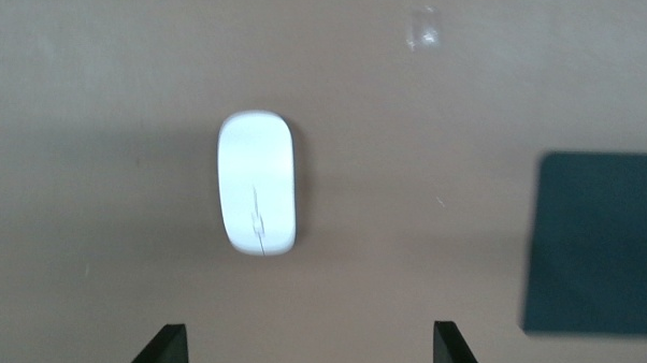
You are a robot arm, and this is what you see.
**How much approach distance remains between the fingertips and the mouse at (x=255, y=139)? Report lengths in centimetres.**
16.9cm

**what's the in-plane offset to the mouse from the tool tip's line
Report lengths in centimetres.**
left: 5.5cm, up: 7.4cm

